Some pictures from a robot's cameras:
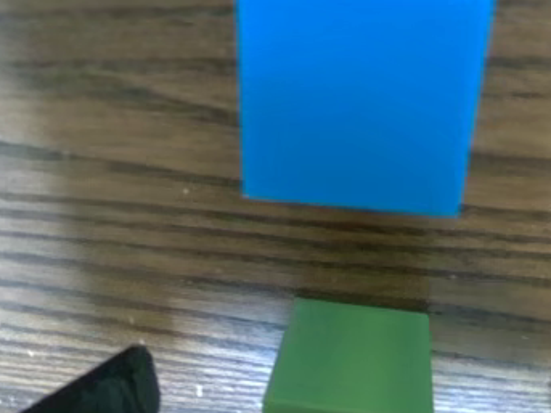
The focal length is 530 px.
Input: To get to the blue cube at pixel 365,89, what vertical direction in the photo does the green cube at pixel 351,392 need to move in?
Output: Up.
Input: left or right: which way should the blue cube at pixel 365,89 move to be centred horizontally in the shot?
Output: Left.
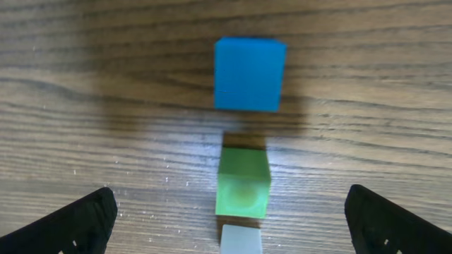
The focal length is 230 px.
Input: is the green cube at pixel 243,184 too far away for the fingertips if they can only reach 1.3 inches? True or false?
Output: False.
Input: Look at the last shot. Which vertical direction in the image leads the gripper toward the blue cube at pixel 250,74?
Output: Up.
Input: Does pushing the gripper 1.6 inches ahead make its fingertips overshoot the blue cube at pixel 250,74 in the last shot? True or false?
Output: True.
